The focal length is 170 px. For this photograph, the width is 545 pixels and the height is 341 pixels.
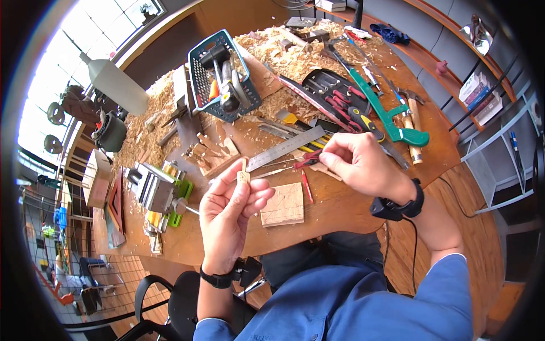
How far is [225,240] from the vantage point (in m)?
0.207

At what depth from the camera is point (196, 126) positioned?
1.380 feet

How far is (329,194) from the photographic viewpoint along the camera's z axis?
365 mm

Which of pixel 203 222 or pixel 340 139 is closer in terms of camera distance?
pixel 203 222

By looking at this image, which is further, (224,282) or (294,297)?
(294,297)

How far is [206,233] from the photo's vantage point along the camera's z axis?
211 millimetres

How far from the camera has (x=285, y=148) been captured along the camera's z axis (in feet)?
1.251

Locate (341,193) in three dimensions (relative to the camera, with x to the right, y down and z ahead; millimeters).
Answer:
(129, 37, 362)

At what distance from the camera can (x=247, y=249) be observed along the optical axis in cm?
36.0

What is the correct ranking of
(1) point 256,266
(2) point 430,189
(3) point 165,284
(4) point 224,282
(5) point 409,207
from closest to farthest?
1. (5) point 409,207
2. (4) point 224,282
3. (1) point 256,266
4. (3) point 165,284
5. (2) point 430,189

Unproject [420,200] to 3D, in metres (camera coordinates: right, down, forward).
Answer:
(0.206, 0.037, 0.197)

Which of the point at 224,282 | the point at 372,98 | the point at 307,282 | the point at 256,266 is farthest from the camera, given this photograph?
the point at 372,98

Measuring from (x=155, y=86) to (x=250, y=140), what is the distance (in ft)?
1.904

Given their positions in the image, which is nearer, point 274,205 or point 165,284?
point 274,205

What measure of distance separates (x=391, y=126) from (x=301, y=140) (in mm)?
230

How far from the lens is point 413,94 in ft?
1.255

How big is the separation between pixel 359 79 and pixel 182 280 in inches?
37.58

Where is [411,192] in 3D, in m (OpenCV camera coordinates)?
(0.187, 0.024, 0.199)

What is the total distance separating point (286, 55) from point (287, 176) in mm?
401

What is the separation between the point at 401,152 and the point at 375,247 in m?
0.309

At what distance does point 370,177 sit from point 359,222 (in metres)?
0.169

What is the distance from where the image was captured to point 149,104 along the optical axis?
0.515m

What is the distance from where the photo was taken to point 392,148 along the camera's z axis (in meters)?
0.352
